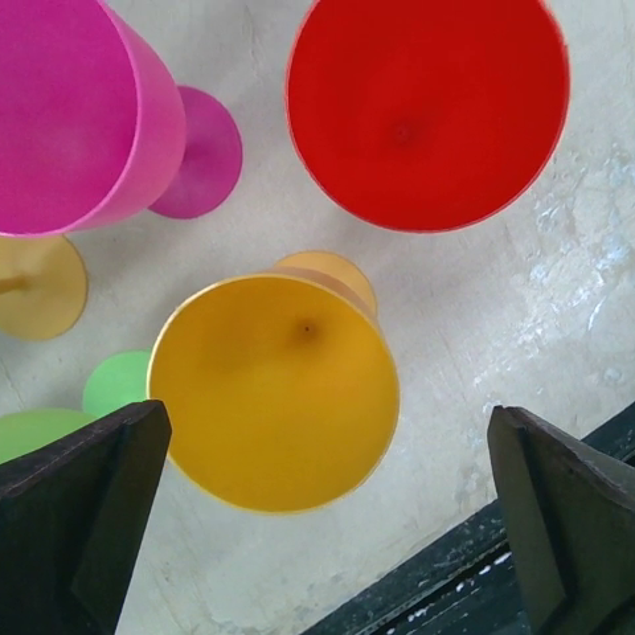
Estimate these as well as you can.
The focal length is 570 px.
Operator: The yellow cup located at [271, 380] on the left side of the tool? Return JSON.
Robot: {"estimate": true}
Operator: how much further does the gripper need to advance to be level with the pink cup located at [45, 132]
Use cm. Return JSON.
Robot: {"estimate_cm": 13.3}
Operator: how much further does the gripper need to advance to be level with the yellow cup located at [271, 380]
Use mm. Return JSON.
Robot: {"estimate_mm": 77}
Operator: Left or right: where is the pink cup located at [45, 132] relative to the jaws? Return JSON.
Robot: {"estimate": "left"}
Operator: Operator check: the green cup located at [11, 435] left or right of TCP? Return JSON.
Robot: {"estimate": "left"}
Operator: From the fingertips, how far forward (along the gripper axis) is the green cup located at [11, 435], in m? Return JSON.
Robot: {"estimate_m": 0.031}
